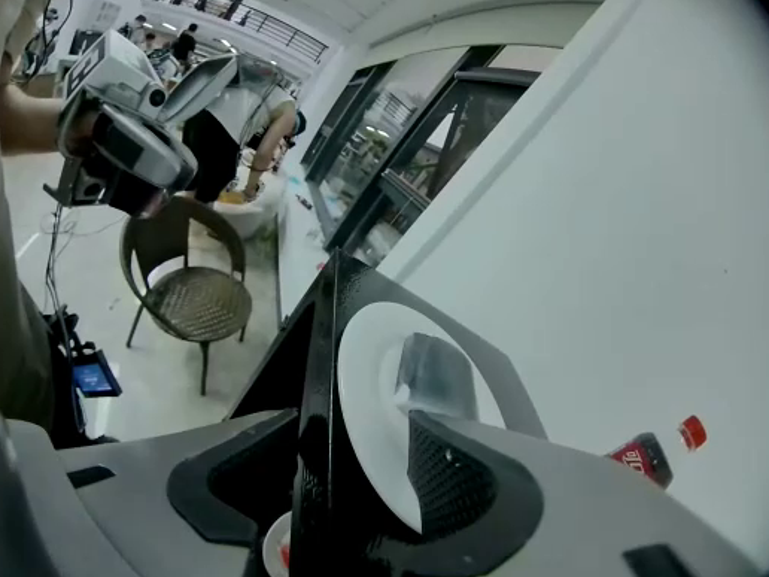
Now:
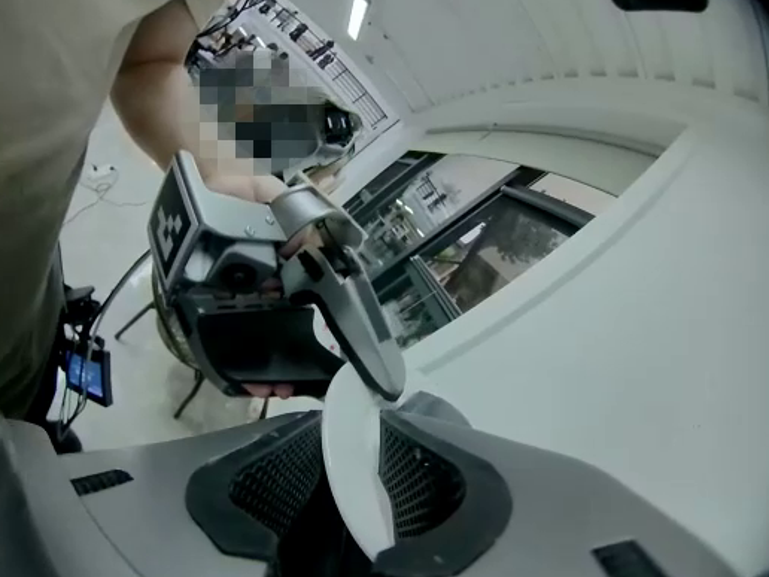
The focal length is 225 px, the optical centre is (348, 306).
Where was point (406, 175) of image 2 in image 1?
[360, 95]
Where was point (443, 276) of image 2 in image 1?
[420, 181]
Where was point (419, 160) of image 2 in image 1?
[369, 76]
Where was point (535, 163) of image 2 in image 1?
[487, 39]
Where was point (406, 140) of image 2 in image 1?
[350, 62]
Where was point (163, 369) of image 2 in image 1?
[178, 357]
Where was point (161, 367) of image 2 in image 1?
[177, 357]
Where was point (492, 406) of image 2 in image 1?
[479, 287]
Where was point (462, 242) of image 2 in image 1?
[432, 141]
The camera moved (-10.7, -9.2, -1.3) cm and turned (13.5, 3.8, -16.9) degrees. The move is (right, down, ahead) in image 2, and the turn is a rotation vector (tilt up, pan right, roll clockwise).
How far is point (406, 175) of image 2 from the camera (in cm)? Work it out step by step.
Match in image 1: (360, 95)
Lens distortion: too large to triangulate
Depth by eye ≈ 243.0 cm
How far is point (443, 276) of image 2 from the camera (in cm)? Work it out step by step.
Match in image 1: (420, 181)
Lens distortion: too large to triangulate
Depth by eye ≈ 122.9 cm
